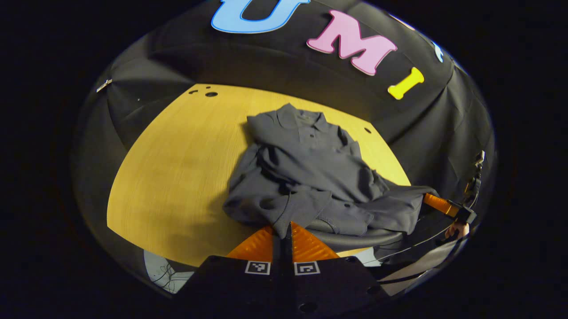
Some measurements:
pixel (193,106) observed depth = 0.410 meters
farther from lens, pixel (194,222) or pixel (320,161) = Pixel (320,161)
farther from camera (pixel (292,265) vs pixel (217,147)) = Pixel (217,147)
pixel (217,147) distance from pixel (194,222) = 0.208 meters
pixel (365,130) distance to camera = 0.693 meters
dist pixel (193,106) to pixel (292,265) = 0.573 meters
